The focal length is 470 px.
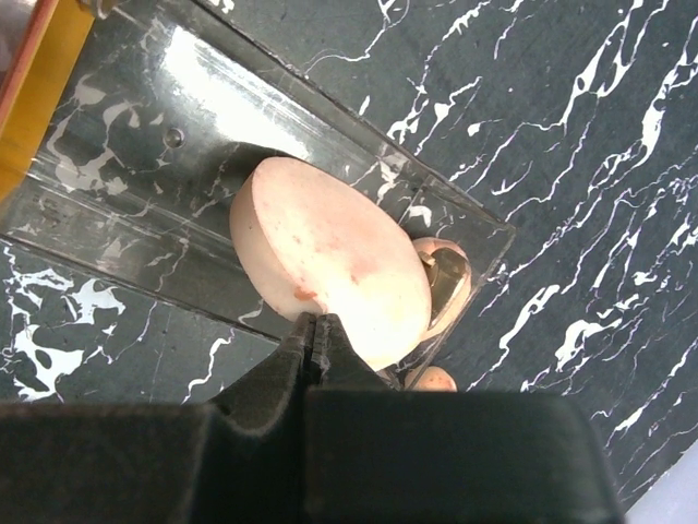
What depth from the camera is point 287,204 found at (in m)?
0.171

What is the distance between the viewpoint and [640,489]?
43.8 cm

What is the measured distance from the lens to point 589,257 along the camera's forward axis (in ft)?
0.970

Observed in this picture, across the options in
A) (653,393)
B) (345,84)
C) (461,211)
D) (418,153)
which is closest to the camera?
(345,84)

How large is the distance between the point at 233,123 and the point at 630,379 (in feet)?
1.138

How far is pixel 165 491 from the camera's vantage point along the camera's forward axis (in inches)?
1.31

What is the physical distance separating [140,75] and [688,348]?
426 millimetres

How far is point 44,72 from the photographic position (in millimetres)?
156

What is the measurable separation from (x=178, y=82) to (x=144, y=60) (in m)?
0.013

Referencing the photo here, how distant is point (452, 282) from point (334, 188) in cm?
6.5

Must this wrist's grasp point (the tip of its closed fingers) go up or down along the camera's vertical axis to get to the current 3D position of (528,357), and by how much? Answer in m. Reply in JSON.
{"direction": "down", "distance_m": 0.043}

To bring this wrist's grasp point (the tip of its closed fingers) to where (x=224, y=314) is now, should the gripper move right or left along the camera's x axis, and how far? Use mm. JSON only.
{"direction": "left", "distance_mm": 48}

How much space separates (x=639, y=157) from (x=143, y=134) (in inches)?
10.62

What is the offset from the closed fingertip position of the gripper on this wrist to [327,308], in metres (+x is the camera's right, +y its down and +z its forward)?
(0.003, -0.003, 0.013)

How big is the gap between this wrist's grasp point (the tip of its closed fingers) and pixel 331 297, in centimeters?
1.7

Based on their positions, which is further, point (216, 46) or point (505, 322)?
point (505, 322)

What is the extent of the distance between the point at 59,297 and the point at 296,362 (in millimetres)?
141

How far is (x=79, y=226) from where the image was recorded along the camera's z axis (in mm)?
184

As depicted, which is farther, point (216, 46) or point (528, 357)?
point (528, 357)

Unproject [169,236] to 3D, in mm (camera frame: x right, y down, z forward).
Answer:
(-76, -11, 198)

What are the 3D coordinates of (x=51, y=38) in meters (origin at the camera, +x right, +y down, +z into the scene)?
(-0.098, -0.074, 0.153)

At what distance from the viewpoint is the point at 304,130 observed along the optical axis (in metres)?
0.202

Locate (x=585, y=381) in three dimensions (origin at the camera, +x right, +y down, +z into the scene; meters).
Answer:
(0.171, 0.087, 0.343)

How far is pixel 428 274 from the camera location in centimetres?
20.8

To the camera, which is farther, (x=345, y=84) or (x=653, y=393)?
(x=653, y=393)

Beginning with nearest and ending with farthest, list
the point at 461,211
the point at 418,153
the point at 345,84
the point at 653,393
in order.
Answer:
1. the point at 345,84
2. the point at 418,153
3. the point at 461,211
4. the point at 653,393

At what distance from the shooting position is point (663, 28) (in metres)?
0.251
